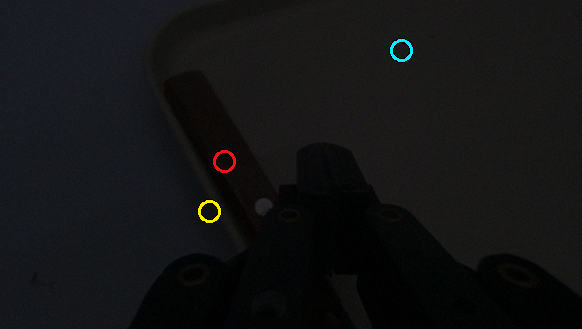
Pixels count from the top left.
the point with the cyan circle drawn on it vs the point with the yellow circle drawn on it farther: the point with the cyan circle drawn on it
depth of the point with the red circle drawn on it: 10 cm
